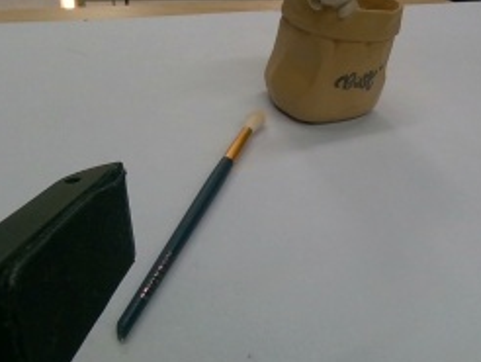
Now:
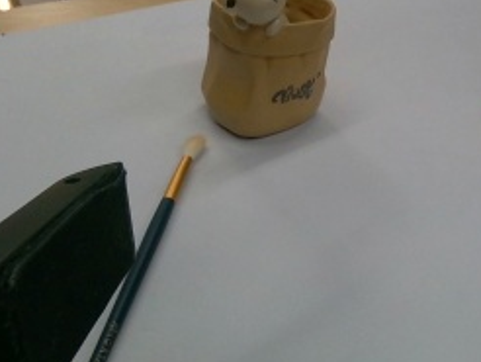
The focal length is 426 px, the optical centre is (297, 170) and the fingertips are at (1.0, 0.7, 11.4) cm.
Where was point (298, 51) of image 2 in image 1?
[365, 39]
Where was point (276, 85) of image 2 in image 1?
[341, 69]
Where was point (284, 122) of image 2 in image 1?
[343, 111]
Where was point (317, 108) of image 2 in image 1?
[374, 105]
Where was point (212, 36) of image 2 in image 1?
[283, 20]
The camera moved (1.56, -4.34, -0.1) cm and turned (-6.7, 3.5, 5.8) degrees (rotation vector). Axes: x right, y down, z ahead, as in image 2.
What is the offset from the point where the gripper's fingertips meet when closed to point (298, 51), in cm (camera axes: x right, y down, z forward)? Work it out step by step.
Match in image 1: (365, 39)
Lens distortion: small
With the camera's turn undone = (365, 39) rotated by (6.7, -3.5, -5.8) degrees = (324, -22)
Shift in y = -22 - 51 = -73 px
Pixels from centre = -22 - 170 = -192 px
Depth = (focal length * move down - pixels from centre * move ahead) / shift = (426 * (-4.34) - (-192) * (-0.1)) / (-73) = (-1848.84 - 19.2) / (-73) = -1868.04 / (-73) = 25.6 cm
Right of the camera = (x - centre x) * depth / focal length = (298 - 297) * 25.6 / 426 = 0.1 cm
Down from the camera = (y - centre y) * depth / focal length = (51 - 170) * 25.6 / 426 = -7.2 cm
Offset = (right, down, depth) - fingertips = (0.1, -7.2, 25.6) - (1.0, 0.7, 11.4) = (-0.9, -7.9, 14.2) cm
Between the fingers? no
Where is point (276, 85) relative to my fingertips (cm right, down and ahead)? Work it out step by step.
Match in image 1: (341, 69)
Lens distortion: small
With the camera's turn undone = (341, 69) rotated by (6.7, -3.5, -5.8) degrees = (303, 12)
Shift in y = 12 - 85 = -73 px
Pixels from centre = 12 - 170 = -158 px
Depth = (focal length * move down - pixels from centre * move ahead) / shift = (426 * (-4.34) - (-158) * (-0.1)) / (-73) = (-1848.84 - 15.8) / (-73) = -1864.64 / (-73) = 25.5 cm
Right of the camera = (x - centre x) * depth / focal length = (276 - 297) * 25.5 / 426 = -1.3 cm
Down from the camera = (y - centre y) * depth / focal length = (85 - 170) * 25.5 / 426 = -5.1 cm
Offset = (right, down, depth) - fingertips = (-1.3, -5.1, 25.5) - (1.0, 0.7, 11.4) = (-2.3, -5.8, 14.1) cm
Between the fingers? no
